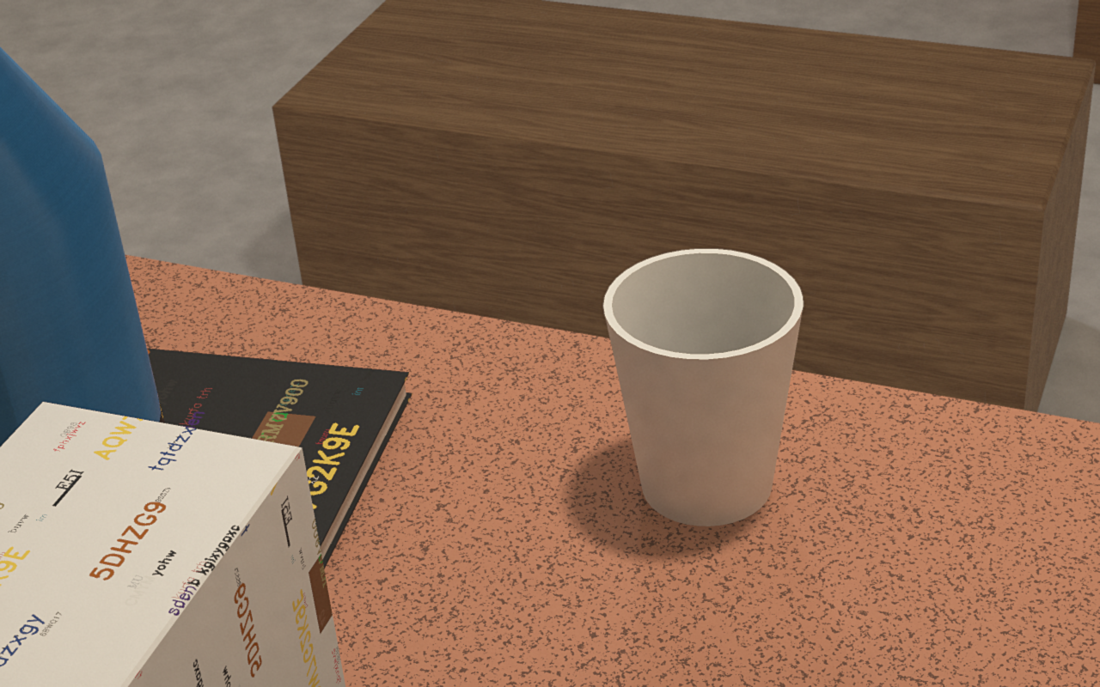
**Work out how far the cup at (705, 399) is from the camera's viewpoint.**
Roughly 0.64 m

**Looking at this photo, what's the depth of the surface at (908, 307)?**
Roughly 1.77 m

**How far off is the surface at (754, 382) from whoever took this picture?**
Roughly 0.64 m

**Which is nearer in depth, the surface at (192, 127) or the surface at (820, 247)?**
The surface at (820, 247)

